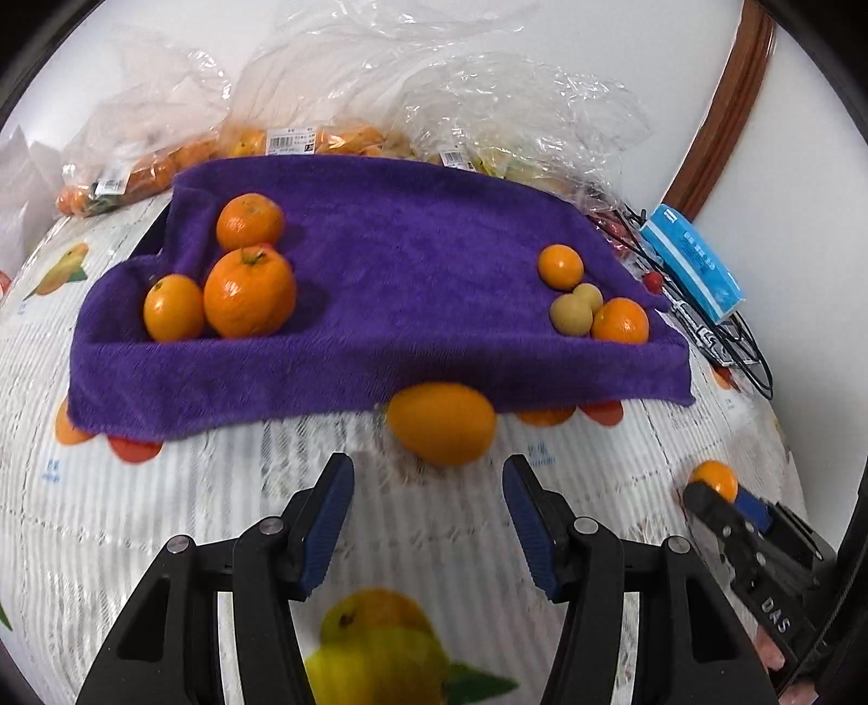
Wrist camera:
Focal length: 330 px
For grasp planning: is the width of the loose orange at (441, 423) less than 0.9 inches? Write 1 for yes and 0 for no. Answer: 0
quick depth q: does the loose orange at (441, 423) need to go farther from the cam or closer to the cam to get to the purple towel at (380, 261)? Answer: Farther.
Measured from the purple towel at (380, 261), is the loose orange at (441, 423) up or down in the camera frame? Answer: Down.
